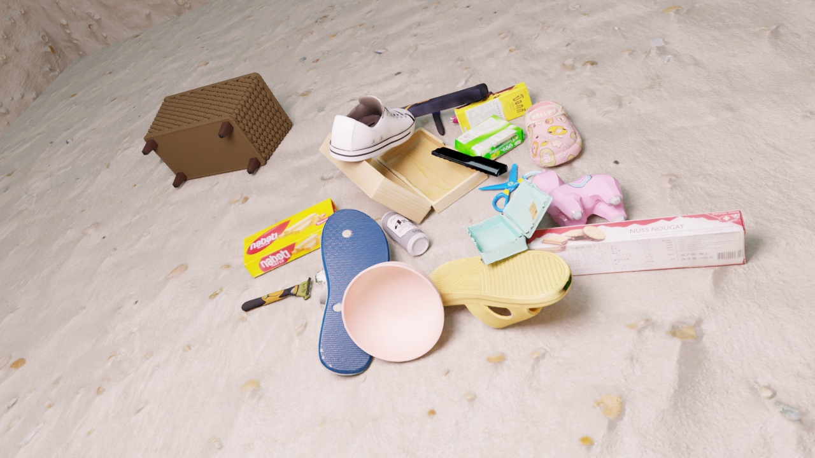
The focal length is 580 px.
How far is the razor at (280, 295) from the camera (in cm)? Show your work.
Opposite edges: (243, 311), (311, 285)
Actual span across the line of sight: about 13.3 cm
Span in pixels = sqrt((311 - 243)^2 + (311 - 285)^2) = 73 px
Depth = focal length * actual span / span in pixels = 580 * 13.3 / 73 = 105.7 cm
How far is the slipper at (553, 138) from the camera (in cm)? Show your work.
Opposite edges: (551, 101), (551, 167)
Actual span across the line of sight: about 12.1 cm
Span in pixels = 167 - 101 = 66 px
Depth = focal length * actual span / span in pixels = 580 * 12.1 / 66 = 106.3 cm
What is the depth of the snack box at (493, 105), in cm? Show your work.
Opposite edges: (459, 124), (530, 96)
Actual span across the line of sight: about 15.5 cm
Span in pixels = sqrt((530 - 459)^2 + (124 - 96)^2) = 76 px
Depth = focal length * actual span / span in pixels = 580 * 15.5 / 76 = 118.3 cm
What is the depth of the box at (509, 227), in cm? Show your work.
Opposite edges: (481, 259), (551, 197)
Actual span across the line of sight: about 14.3 cm
Span in pixels = sqrt((551 - 481)^2 + (259 - 197)^2) = 94 px
Depth = focal length * actual span / span in pixels = 580 * 14.3 / 94 = 88.2 cm
